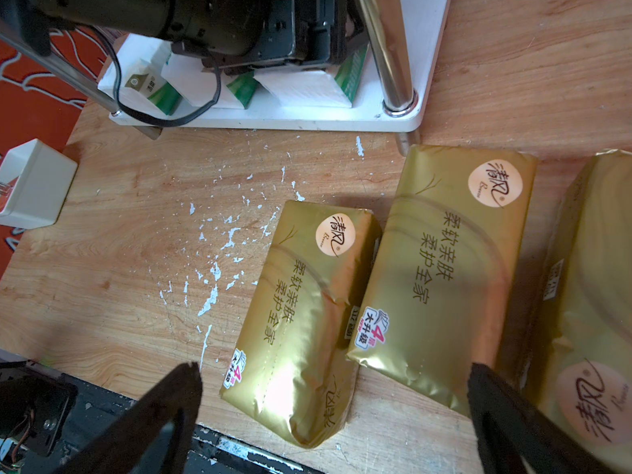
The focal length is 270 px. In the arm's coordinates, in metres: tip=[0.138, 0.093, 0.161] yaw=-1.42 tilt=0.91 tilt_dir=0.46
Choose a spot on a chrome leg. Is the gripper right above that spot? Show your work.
Chrome leg: at (390, 66)
Going straight down, the gripper lands at: (386, 366)
Offset right in the image: about 0.021 m
Offset up in the image: about 0.184 m
Image right, in the arm's axes = (cos(yaw), sin(yaw)) = (cos(-1.42), sin(-1.42)) = (0.150, -0.989)
Image up, in the arm's axes = (-sin(yaw), cos(yaw)) = (0.989, 0.150)
Move = offset right * image right + offset up * image up = 0.021 * (0.150, -0.989) + 0.184 * (0.989, 0.150) = (0.185, 0.007) m
Target = tip + move = (0.138, 0.093) + (0.185, 0.007) = (0.323, 0.100) m
Distance to move = sqrt(0.185^2 + 0.007^2) = 0.185 m
Lined up (within 0.02 m)? 0.185 >= 0.02, so no
